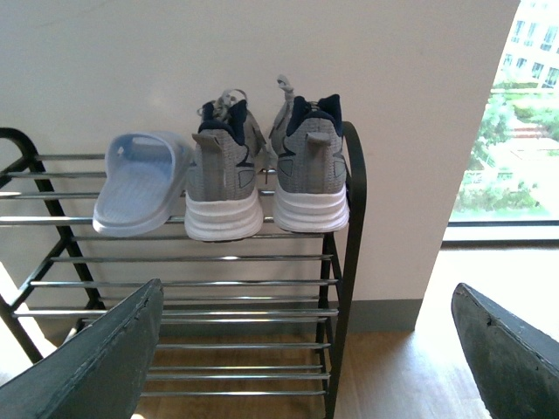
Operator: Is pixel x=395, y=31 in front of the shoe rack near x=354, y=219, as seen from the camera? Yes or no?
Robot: no
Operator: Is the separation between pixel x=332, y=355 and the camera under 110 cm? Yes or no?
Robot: yes
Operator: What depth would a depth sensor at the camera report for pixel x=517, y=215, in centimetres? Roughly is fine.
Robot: Close to 119 cm.
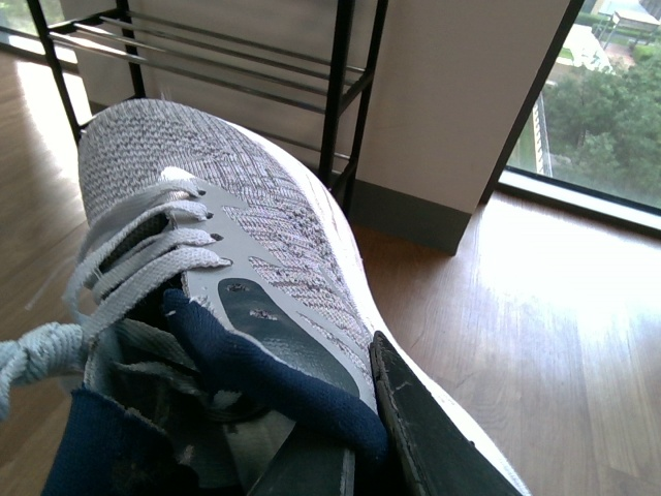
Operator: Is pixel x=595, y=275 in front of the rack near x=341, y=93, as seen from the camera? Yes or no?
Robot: no
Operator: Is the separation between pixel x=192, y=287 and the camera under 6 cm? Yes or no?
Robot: no
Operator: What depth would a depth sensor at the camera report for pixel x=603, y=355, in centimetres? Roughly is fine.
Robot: Close to 76 cm.
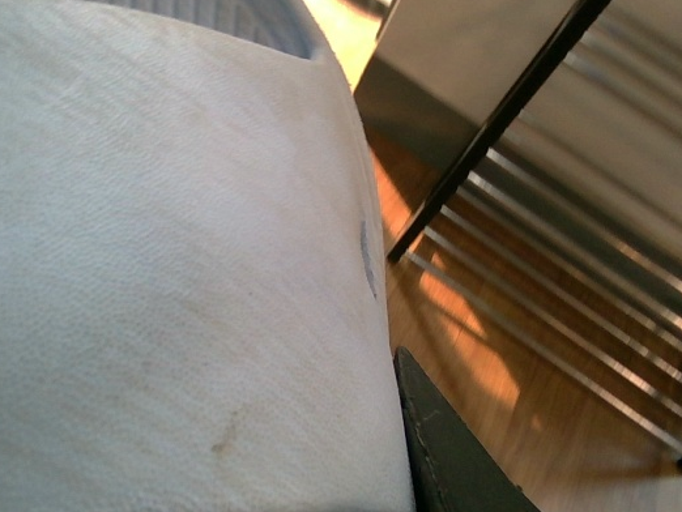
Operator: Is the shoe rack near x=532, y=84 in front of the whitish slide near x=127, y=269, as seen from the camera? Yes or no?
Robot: no
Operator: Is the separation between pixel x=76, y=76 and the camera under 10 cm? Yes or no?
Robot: yes
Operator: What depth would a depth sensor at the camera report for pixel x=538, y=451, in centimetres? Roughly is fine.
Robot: Close to 65 cm.
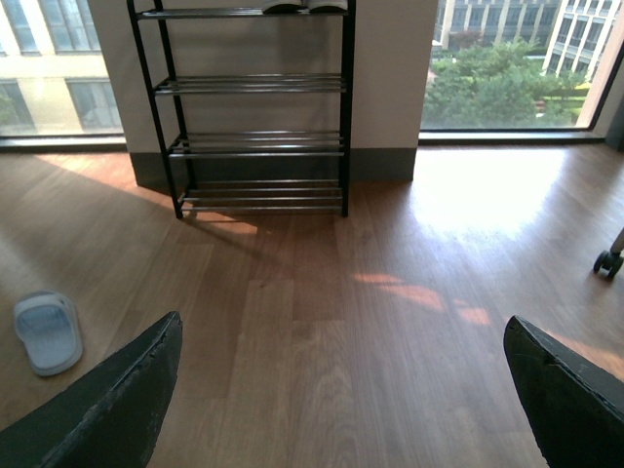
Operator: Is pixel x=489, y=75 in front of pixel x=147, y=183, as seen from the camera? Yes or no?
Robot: no
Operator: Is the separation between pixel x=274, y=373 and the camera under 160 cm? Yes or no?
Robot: yes
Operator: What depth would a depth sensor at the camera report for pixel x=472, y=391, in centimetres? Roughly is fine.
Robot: Close to 65 cm.
